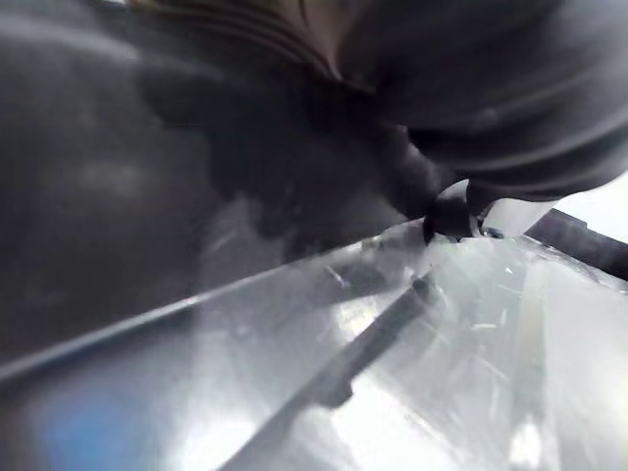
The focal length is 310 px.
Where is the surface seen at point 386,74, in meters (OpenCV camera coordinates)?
(0.015, -0.043, 0.074)

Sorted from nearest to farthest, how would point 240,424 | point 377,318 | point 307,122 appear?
point 240,424, point 307,122, point 377,318

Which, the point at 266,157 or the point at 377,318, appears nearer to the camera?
the point at 266,157

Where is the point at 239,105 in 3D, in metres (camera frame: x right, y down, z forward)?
(-0.018, -0.032, 0.068)

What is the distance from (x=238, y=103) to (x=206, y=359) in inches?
2.19

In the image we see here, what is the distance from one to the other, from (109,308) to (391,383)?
0.241 feet

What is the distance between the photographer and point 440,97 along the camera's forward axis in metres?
0.07

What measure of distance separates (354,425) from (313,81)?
8.8 centimetres

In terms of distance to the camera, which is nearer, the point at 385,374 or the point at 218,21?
the point at 218,21

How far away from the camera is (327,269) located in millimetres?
105

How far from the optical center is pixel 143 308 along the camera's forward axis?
0.210 ft

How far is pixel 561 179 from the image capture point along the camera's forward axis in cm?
8.9

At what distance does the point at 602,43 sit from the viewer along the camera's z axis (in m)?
0.07

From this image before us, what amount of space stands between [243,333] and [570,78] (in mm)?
101

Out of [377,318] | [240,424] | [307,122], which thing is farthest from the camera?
[377,318]

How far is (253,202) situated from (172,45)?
35 millimetres

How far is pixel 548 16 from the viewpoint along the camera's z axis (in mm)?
69

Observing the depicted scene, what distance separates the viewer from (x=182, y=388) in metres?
0.06

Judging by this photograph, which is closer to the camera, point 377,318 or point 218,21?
point 218,21

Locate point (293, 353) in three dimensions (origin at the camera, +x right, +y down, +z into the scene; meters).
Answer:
(-0.007, 0.026, 0.078)

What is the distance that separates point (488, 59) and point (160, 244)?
0.246ft

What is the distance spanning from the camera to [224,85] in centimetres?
6.4

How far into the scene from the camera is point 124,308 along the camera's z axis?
6.1 centimetres
